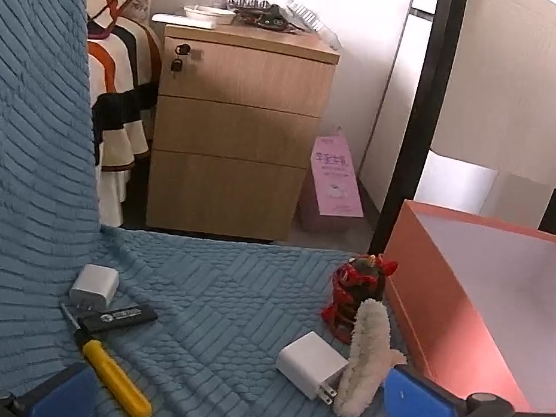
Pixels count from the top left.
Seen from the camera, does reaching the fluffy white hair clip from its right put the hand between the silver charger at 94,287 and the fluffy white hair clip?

no

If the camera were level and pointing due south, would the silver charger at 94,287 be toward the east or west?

east

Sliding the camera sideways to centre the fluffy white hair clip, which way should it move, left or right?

right

